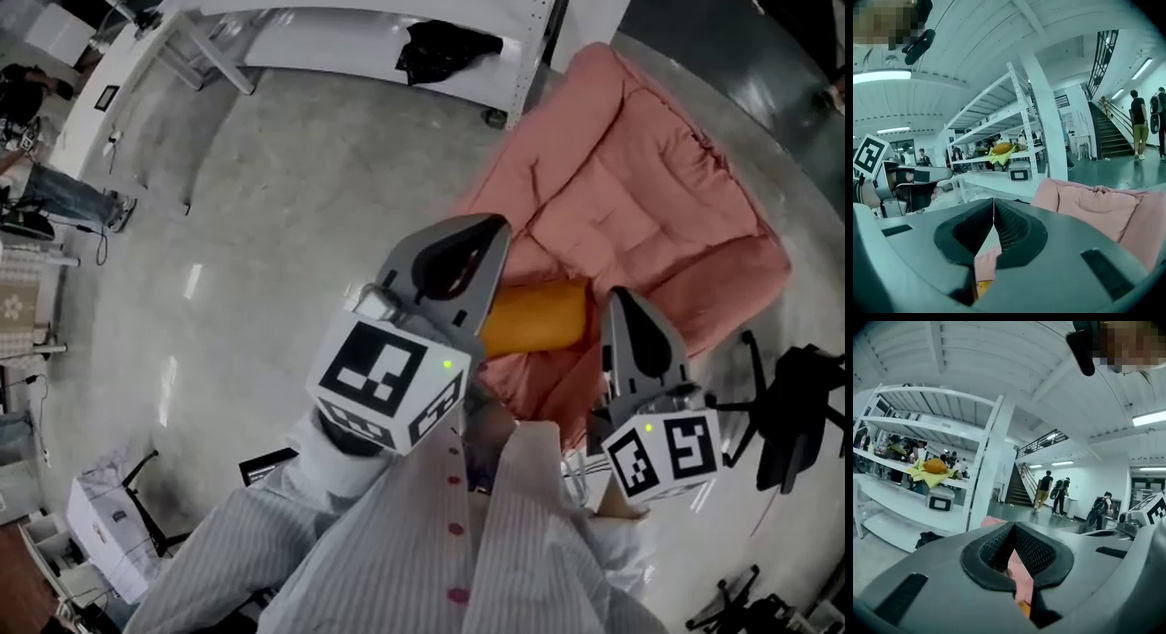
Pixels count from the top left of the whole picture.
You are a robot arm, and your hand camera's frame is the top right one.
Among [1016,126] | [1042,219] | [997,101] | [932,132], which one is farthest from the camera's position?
[932,132]

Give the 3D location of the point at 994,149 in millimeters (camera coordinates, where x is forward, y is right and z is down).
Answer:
(973, -158, -75)

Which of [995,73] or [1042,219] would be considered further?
[995,73]

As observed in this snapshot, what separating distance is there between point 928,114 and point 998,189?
341.2cm

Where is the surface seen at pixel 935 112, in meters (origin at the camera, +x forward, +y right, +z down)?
(2.391, -2.481, -1.525)

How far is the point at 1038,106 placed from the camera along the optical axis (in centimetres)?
109.4

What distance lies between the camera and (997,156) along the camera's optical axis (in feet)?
3.331

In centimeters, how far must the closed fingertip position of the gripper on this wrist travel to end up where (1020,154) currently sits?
76.7

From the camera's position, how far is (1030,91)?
1174mm

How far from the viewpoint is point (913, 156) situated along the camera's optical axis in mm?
2878

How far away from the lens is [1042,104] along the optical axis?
1073 millimetres

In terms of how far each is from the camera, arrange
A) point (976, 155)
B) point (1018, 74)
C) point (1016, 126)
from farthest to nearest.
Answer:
point (976, 155) > point (1016, 126) > point (1018, 74)

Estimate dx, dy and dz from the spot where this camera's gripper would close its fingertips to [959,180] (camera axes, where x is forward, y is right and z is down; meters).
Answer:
(1.429, -0.889, 0.406)

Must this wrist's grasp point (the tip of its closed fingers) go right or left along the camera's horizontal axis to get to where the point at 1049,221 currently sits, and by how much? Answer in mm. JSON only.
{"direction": "right", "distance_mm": 56}

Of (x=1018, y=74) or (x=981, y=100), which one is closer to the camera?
(x=1018, y=74)

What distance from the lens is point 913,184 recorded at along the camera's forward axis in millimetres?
111

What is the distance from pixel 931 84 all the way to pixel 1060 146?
106.74 inches

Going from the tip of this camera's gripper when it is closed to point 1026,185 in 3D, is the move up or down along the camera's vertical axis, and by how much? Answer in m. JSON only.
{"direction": "down", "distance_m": 0.293}

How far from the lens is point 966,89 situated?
1.720 m

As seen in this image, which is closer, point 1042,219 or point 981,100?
point 1042,219

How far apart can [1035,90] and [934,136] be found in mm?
4610

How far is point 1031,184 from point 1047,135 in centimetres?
63.0

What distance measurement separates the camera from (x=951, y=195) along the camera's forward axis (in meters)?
2.225

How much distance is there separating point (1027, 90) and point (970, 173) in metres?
1.999

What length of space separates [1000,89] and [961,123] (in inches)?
48.52

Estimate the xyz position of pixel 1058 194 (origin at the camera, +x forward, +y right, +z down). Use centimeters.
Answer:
(46.5, 27.0, 20.5)

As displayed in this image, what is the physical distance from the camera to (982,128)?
1.084 metres
